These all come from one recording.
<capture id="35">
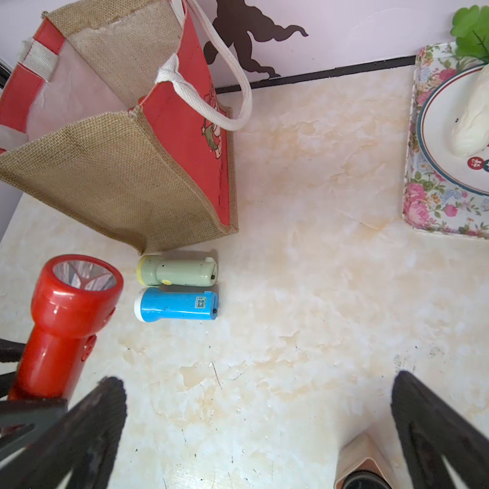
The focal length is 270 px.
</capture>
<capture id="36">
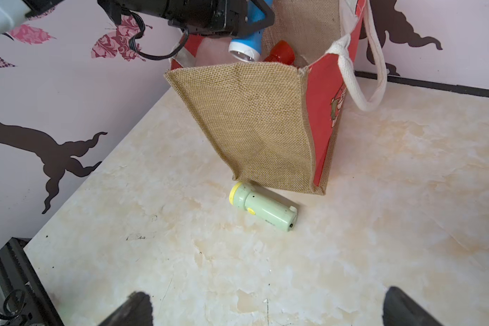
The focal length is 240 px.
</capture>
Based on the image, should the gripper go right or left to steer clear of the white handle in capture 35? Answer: right
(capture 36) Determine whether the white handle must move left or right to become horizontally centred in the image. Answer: left
